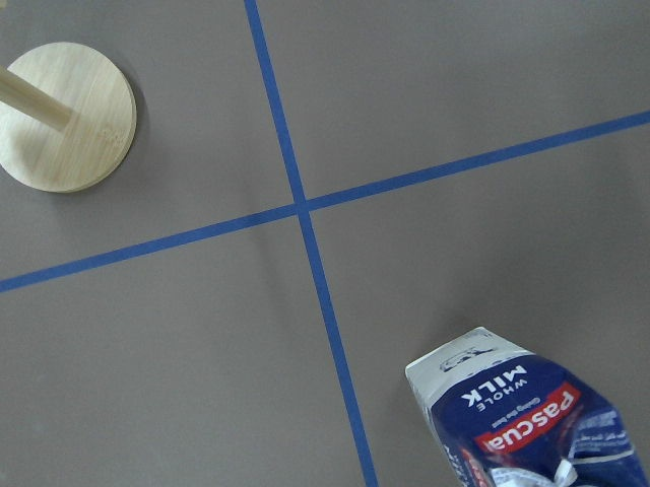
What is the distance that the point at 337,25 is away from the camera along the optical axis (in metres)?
0.406

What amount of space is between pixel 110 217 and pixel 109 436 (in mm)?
185

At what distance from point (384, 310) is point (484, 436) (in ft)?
0.549

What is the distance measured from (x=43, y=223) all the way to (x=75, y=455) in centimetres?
19.8

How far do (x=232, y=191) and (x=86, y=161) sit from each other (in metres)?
0.123

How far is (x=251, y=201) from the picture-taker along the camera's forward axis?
1.316 ft

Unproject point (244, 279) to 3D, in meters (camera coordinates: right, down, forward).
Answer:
(-0.068, 0.028, 0.398)

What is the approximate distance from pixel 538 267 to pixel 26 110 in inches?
16.50

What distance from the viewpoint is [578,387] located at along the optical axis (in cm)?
22.5

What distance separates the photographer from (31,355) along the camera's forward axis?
400 millimetres

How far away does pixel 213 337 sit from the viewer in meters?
0.397

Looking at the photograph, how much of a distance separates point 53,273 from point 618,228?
18.77 inches

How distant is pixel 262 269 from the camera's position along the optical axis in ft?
1.307

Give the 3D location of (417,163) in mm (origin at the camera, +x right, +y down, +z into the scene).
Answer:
(78, -70, 399)

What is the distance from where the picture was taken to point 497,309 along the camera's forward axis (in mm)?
391

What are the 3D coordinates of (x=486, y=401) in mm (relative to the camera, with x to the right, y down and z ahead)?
(87, 83, 254)

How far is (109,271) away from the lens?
40.2 centimetres

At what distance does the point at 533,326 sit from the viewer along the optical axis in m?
0.389

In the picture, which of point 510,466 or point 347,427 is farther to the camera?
point 347,427

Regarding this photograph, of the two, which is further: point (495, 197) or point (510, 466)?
point (495, 197)
